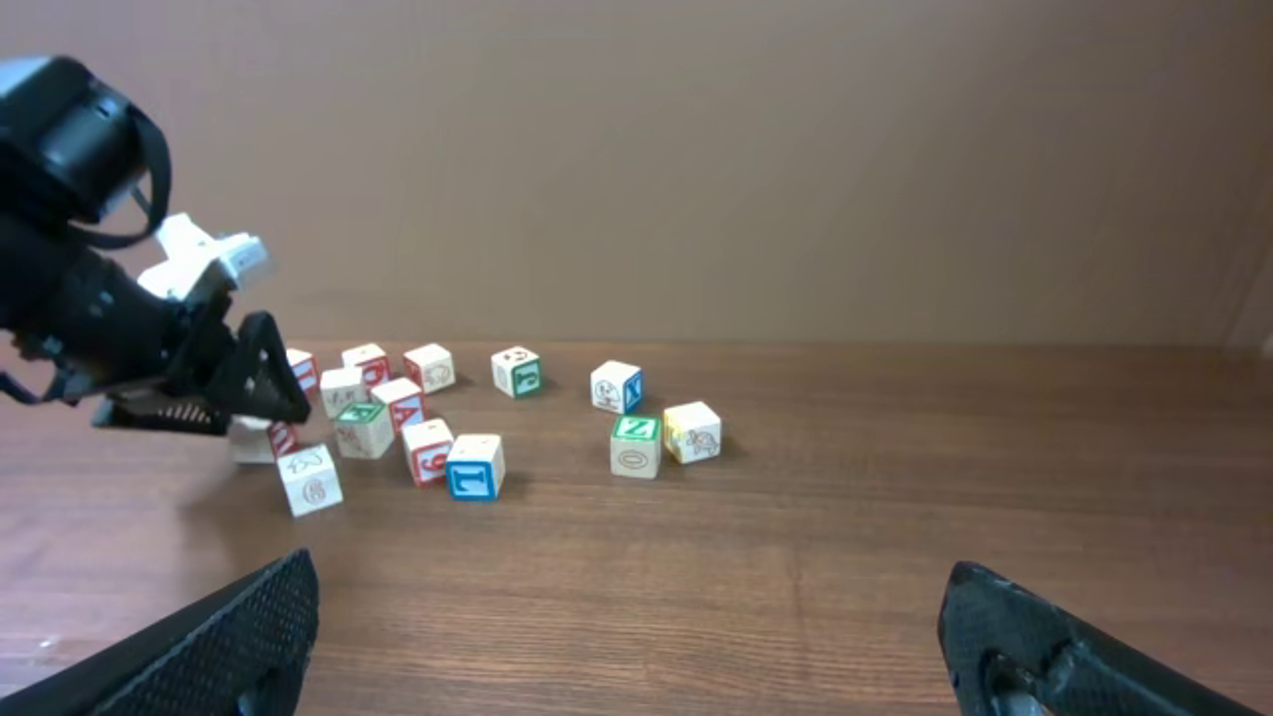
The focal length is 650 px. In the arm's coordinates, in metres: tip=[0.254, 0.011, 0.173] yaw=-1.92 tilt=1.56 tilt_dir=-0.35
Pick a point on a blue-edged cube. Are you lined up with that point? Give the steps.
Blue-edged cube: at (474, 460)
Spot straight below the gripper: below the picture
Error right in the picture: about -0.102 m
Error up in the picture: about 0.271 m
Picture right, in the arm's axes = (cos(yaw), sin(yaw)) = (cos(-1.92), sin(-1.92)) = (-0.342, -0.940)
Picture up, in the arm's axes = (-sin(yaw), cos(yaw)) = (0.940, -0.342)
Move = error right * picture right + error up * picture up = -0.102 * (-0.342, -0.940) + 0.271 * (0.940, -0.342) = (0.290, 0.003) m
Target = tip + move = (0.254, 0.011) + (0.290, 0.003) = (0.544, 0.014) m
Distance to move = sqrt(0.290^2 + 0.003^2) = 0.290 m
Lined up (within 0.02 m)? 0.290 >= 0.02, so no
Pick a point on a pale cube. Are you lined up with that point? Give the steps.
Pale cube: at (691, 424)
Spot straight below the gripper: below the picture
Error right in the picture: about 0.039 m
Error up in the picture: about 0.311 m
Picture right, in the arm's axes = (cos(yaw), sin(yaw)) = (cos(-1.92), sin(-1.92)) = (-0.342, -0.940)
Picture up, in the arm's axes = (-sin(yaw), cos(yaw)) = (0.940, -0.342)
Move = error right * picture right + error up * picture up = 0.039 * (-0.342, -0.940) + 0.311 * (0.940, -0.342) = (0.279, -0.143) m
Target = tip + move = (0.254, 0.011) + (0.279, -0.143) = (0.533, -0.132) m
Distance to move = sqrt(0.279^2 + (-0.143)^2) = 0.314 m
Lined up (within 0.02 m)? 0.314 >= 0.02, so no
